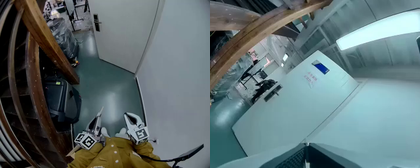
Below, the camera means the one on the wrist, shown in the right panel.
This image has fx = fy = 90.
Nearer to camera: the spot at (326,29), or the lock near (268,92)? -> The lock near (268,92).
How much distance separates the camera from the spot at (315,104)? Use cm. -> 115.9 cm.
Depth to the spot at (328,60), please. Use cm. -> 144.4 cm.
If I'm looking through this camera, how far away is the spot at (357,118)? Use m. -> 0.873 m.
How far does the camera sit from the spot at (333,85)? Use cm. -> 127.7 cm.
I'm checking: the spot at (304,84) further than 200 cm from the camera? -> No.
